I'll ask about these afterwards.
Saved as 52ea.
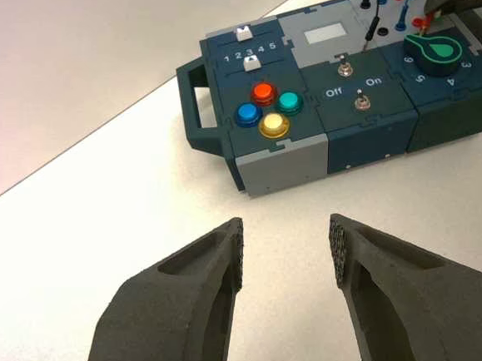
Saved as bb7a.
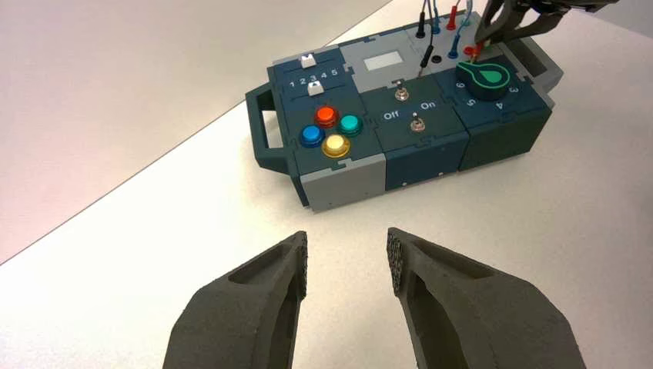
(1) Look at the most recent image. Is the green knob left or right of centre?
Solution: right
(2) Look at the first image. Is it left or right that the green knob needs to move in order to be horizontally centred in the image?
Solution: left
